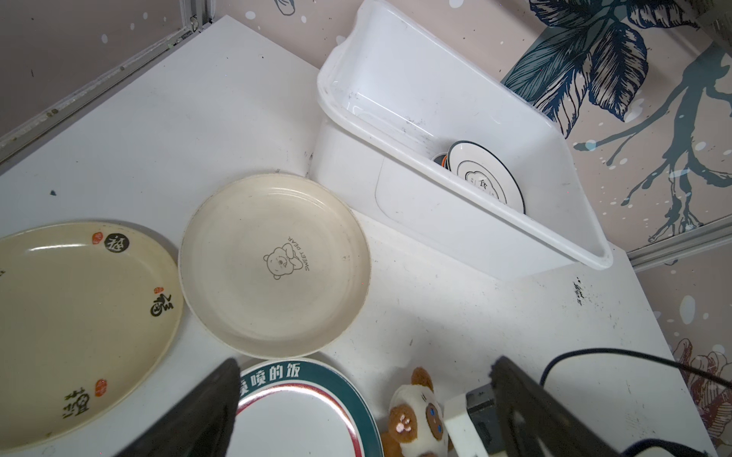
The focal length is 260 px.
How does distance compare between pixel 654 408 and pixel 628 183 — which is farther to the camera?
pixel 628 183

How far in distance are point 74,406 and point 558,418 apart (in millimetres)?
289

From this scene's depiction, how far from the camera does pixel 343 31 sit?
46.4 cm

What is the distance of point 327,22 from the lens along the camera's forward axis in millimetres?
457

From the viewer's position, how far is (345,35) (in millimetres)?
467

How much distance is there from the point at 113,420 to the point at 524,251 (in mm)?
440

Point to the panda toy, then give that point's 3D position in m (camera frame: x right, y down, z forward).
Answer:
(416, 412), at (0.049, 0.164, 0.251)

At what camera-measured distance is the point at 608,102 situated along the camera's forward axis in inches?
19.07

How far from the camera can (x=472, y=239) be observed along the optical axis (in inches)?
13.90

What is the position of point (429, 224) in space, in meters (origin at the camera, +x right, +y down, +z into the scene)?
(0.086, -0.005, 0.348)

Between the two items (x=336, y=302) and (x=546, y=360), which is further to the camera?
(x=546, y=360)

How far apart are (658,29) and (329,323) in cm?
64.1

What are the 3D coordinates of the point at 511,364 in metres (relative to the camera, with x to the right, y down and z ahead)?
(0.049, 0.042, 0.087)

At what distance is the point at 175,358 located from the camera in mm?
223

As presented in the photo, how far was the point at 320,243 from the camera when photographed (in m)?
0.329

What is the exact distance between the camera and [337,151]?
286 millimetres

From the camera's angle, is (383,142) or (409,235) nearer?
(383,142)

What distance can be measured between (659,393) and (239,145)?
843mm
